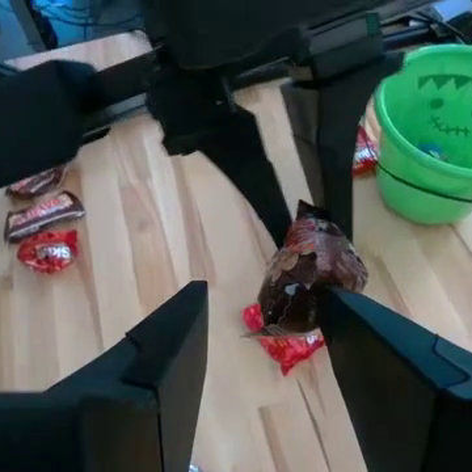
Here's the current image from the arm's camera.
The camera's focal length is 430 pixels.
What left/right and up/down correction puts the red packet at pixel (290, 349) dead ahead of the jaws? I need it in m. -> right 0.039, then down 0.190
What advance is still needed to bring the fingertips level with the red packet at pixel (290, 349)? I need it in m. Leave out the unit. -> 0.245
